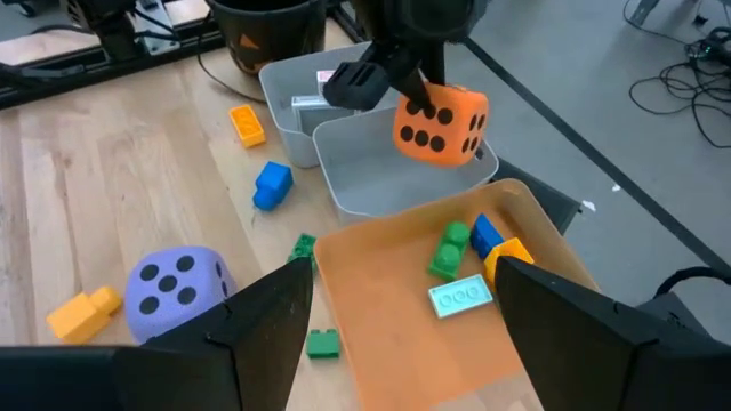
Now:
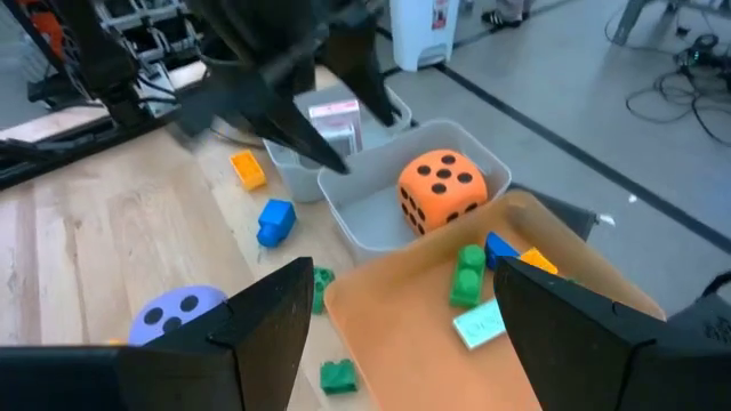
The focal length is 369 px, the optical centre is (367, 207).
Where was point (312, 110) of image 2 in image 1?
[319, 73]
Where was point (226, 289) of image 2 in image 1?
[222, 252]
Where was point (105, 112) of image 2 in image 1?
[96, 41]
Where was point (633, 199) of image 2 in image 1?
[616, 188]
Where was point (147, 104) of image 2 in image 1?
[143, 39]
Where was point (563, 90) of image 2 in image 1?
[570, 68]
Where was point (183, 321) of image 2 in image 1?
[178, 280]
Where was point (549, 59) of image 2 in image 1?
[562, 33]
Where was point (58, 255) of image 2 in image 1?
[47, 192]
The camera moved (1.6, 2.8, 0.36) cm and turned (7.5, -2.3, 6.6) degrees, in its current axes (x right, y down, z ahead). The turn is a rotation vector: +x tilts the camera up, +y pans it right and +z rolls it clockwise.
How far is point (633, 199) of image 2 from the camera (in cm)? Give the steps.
Match in image 1: (616, 188)
Lens distortion: small
With the camera's turn undone = (616, 188) rotated by (-7.5, 2.3, -6.6) degrees = (636, 206)
Parallax in y = 206 - 199 = 7 px, too small to triangulate
Estimated depth ~ 152.1 cm
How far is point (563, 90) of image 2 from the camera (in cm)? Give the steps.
Match in image 1: (570, 68)
Lens distortion: small
With the camera's turn undone = (570, 68) rotated by (-7.5, 2.3, -6.6) degrees = (566, 96)
Parallax in y = 96 - 90 = 6 px, too small to triangulate
Estimated depth ~ 203.4 cm
